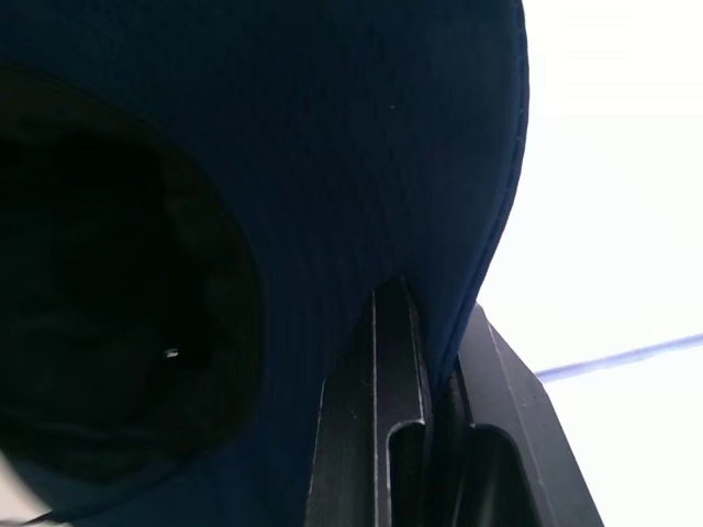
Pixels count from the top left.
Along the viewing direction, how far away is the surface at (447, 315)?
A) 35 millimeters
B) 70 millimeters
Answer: B)
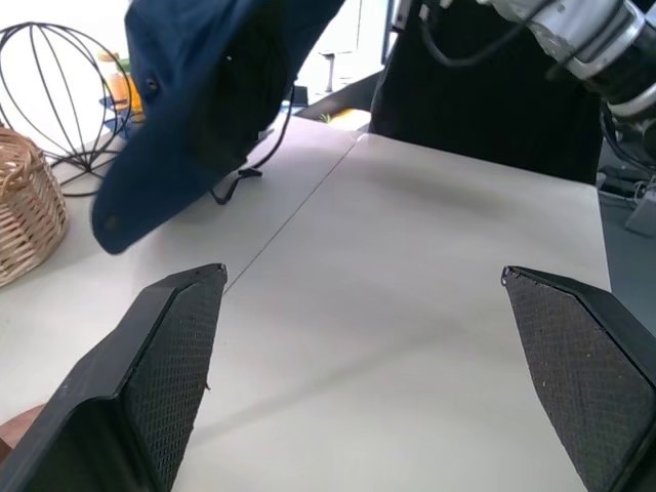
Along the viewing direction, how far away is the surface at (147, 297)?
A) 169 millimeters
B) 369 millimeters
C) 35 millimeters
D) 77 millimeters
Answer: D)
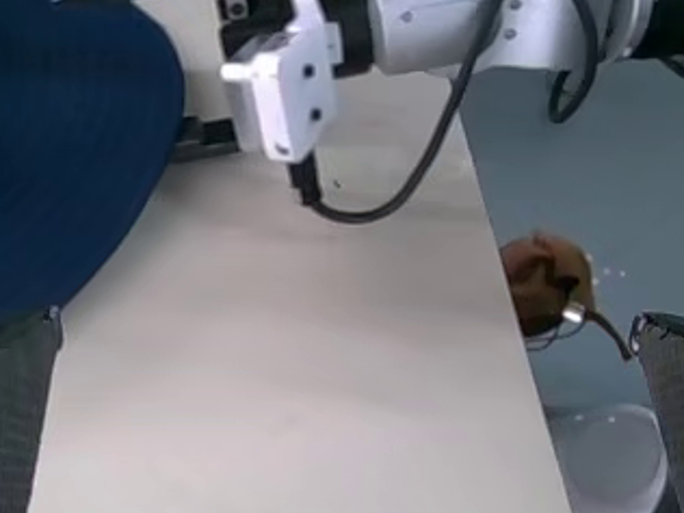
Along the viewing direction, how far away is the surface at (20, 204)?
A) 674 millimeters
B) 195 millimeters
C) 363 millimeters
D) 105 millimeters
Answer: C)
